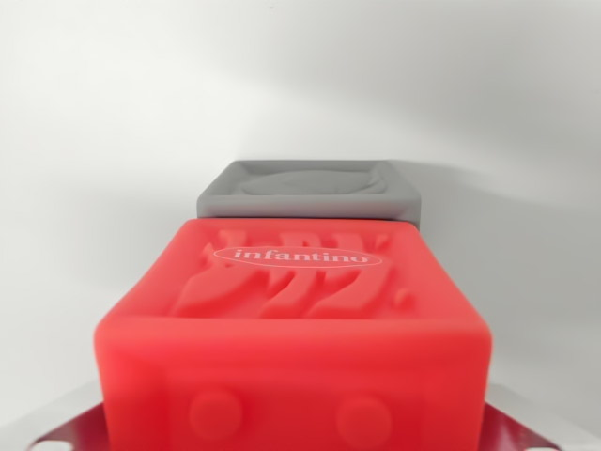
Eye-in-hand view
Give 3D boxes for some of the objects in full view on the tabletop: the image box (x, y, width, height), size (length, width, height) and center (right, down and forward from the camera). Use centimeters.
- gray rubber block: [197, 161, 224, 65]; [5.5, 0.8, 5.0]; [0.4, -1.2, 13.8] cm

